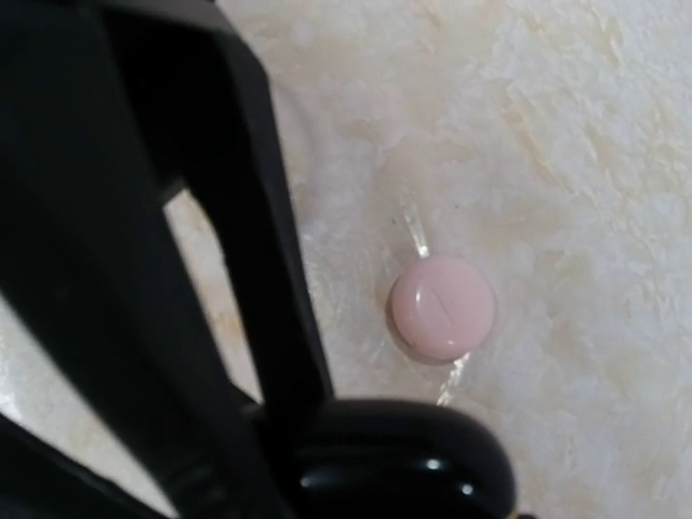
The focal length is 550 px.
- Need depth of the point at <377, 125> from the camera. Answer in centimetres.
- Close to 29.0cm.
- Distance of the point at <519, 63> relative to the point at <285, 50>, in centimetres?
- It's about 14.6cm.
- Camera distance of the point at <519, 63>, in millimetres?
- Estimated at 326mm.
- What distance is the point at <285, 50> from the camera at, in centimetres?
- Close to 29.1cm.
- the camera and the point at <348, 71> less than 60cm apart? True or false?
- True.
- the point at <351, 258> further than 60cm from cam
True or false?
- False.
